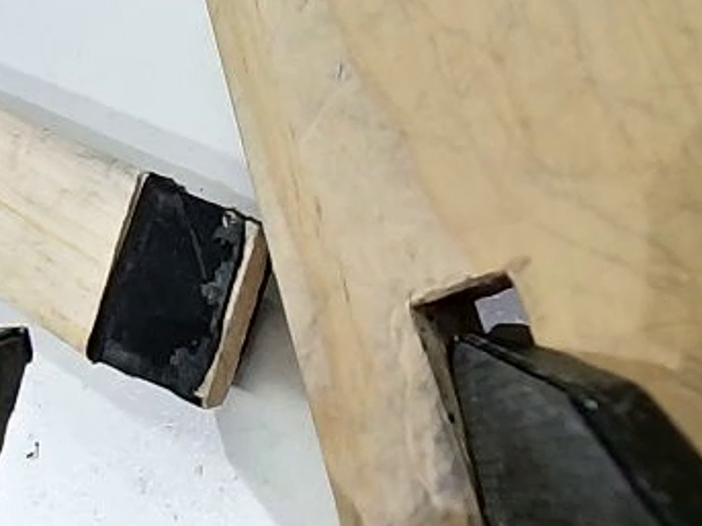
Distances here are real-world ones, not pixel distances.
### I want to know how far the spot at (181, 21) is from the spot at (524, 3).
0.080 m.

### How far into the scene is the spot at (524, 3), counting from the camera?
0.113 m.

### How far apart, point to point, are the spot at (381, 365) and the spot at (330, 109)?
0.048 m.

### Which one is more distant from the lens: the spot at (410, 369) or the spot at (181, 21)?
The spot at (181, 21).

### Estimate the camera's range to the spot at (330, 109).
0.116 m.

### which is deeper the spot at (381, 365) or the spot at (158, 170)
The spot at (158, 170).

